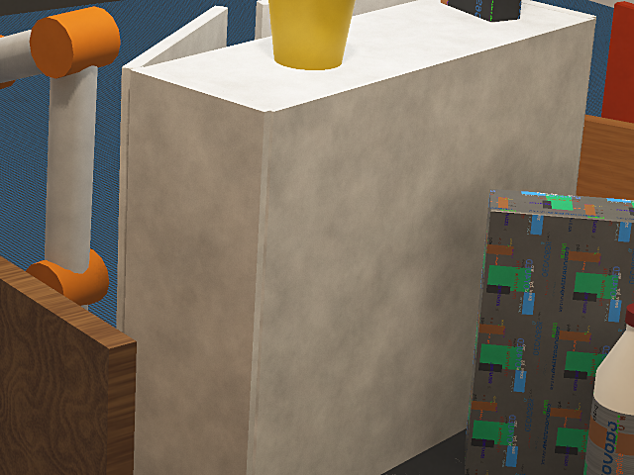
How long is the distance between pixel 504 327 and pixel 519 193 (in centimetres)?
12.9

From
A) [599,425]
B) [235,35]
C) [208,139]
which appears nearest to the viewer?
[208,139]

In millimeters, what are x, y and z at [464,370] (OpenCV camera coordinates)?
(150, 136, 1889)

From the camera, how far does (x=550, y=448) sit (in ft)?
5.95

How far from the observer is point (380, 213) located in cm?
169.5

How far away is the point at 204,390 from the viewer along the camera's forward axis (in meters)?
1.66

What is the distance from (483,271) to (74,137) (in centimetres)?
40.9

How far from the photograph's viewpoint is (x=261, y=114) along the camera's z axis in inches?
60.32

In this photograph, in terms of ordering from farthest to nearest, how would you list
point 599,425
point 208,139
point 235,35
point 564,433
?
point 235,35 > point 564,433 > point 599,425 > point 208,139

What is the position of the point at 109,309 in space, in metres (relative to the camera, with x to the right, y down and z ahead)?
(-0.486, 0.168, 4.327)

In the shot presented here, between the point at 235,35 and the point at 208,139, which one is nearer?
the point at 208,139

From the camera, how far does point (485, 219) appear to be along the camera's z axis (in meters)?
1.84

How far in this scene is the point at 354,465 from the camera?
1.78 m

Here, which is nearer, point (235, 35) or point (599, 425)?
point (599, 425)

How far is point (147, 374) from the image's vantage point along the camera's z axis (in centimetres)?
170.6

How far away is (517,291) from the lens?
175.6cm

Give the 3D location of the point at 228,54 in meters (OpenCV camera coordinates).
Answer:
(-0.081, -0.167, 1.687)

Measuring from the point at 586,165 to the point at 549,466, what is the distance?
1339 mm

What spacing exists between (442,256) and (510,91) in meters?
0.18

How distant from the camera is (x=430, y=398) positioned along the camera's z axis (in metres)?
1.85

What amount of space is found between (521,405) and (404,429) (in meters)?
0.12

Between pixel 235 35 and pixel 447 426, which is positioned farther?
pixel 235 35

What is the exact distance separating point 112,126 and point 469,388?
3821 mm
